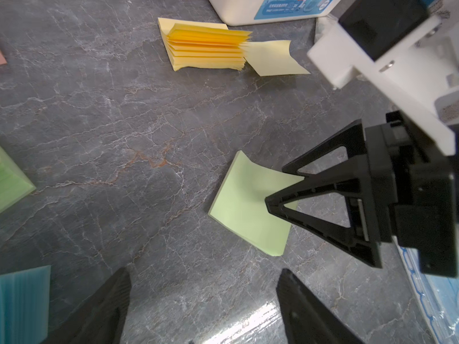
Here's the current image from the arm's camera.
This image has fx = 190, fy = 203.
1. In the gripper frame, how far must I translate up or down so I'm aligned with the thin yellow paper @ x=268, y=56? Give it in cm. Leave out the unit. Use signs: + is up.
10.1
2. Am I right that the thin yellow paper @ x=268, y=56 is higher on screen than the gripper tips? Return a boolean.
true
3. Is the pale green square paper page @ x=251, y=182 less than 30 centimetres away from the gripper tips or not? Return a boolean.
true
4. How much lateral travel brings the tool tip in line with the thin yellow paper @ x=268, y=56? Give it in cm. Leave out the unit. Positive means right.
10.3
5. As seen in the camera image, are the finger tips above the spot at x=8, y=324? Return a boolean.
true
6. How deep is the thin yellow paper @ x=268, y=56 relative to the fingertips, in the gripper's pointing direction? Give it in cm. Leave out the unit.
27.1
